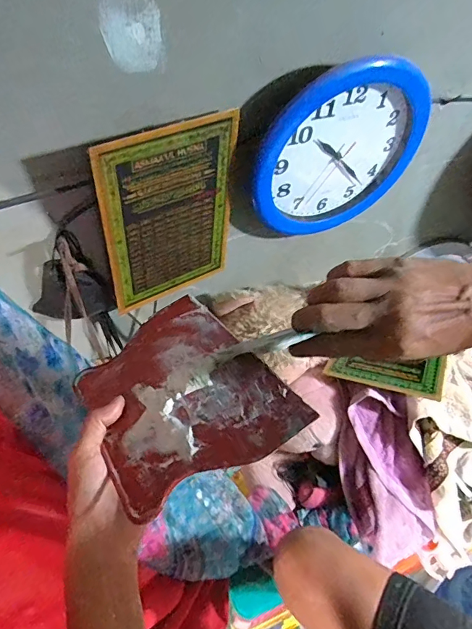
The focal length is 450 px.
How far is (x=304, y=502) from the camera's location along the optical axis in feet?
2.853

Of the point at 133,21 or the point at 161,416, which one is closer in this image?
the point at 161,416

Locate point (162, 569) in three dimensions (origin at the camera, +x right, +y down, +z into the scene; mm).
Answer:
(-100, 347, 608)

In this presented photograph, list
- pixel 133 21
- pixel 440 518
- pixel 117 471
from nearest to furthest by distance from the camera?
pixel 117 471, pixel 133 21, pixel 440 518

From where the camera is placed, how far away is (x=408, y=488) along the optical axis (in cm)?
82.1

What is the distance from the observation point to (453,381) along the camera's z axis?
0.810 metres

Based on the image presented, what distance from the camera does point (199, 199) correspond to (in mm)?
634

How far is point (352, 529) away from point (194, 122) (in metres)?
0.739

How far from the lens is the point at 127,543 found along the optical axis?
12.80 inches

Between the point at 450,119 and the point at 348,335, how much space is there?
2.185 ft

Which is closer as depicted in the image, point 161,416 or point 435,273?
point 435,273

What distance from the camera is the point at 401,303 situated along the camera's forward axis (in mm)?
274

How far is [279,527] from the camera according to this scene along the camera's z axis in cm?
81.7

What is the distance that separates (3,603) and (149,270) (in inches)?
17.34

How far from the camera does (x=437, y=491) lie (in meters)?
0.812

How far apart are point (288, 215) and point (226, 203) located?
11.4 centimetres

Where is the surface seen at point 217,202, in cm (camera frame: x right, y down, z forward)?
(-2.8, -16.5, 66.2)

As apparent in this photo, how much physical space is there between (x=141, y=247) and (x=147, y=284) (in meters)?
0.076

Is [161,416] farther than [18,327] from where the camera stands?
No

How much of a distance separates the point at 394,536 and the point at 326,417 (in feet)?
0.826

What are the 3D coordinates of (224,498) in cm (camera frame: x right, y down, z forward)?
(-1.9, 30.6, 74.4)

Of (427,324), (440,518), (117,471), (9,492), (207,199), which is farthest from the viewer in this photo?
(440,518)

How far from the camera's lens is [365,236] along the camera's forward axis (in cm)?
91.0
